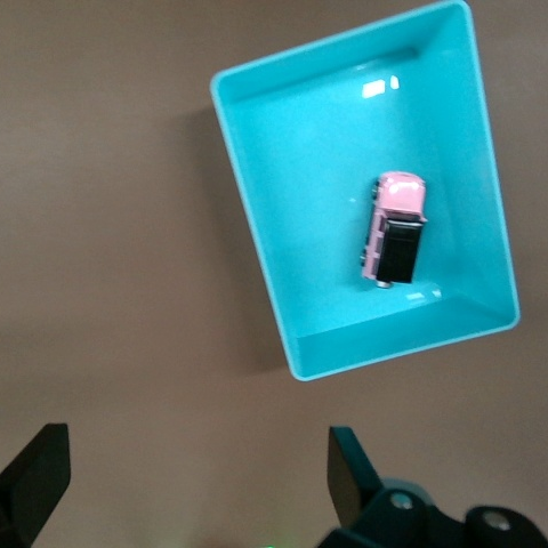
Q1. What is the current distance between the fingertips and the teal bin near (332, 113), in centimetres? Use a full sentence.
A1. The distance separating the teal bin from the fingertips is 44.2 centimetres.

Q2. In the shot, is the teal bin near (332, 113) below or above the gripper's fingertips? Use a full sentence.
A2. In the shot, the teal bin near (332, 113) is above the gripper's fingertips.

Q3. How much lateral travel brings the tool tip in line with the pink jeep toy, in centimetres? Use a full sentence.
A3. To be in line with the pink jeep toy, the fingertips should slide 19.6 centimetres right.

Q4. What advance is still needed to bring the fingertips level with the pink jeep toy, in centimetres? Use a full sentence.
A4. The forward distance from the fingertips along the gripper's pointing direction to the pink jeep toy is 33.1 centimetres.

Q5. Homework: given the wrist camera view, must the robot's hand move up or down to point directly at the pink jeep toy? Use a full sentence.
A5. As shown by the wrist cam, the gripper reaches the pink jeep toy in aim by moving up.

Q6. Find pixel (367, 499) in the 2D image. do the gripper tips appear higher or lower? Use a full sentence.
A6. The gripper tips are higher in the 2D image.

